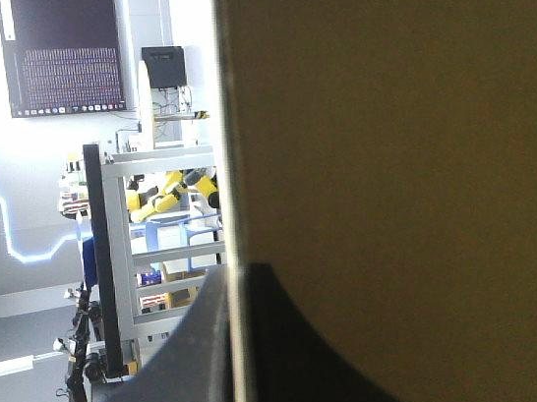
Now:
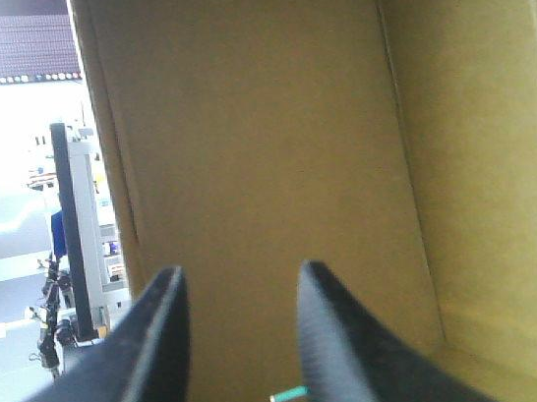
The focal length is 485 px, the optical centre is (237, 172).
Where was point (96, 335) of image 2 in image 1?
[126, 371]
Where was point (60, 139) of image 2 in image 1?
[93, 160]
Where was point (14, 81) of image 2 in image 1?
[51, 112]
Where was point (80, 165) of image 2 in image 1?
[113, 189]
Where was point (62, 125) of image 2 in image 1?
[95, 146]
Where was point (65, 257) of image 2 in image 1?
[96, 286]
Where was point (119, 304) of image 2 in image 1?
[150, 338]
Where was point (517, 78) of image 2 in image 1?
out of view
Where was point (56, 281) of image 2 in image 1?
[86, 312]
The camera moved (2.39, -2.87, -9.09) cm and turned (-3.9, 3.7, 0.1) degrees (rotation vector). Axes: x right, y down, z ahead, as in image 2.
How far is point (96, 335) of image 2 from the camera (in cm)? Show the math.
Same point in image 1: (126, 371)
Lens distortion: small
Without the rotation = (126, 371) rotated by (3.9, -3.7, -0.1) degrees = (96, 337)
Parallax in y = 337 - 335 = 2 px, too small to triangulate
Depth by eye ≈ 198.7 cm
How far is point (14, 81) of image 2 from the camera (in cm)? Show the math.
Same point in image 1: (51, 112)
Lens distortion: small
Without the rotation = (51, 112) rotated by (3.9, -3.7, -0.1) degrees = (12, 76)
Parallax in y = 76 - 81 = -5 px, too small to triangulate
Depth by eye ≈ 460.5 cm
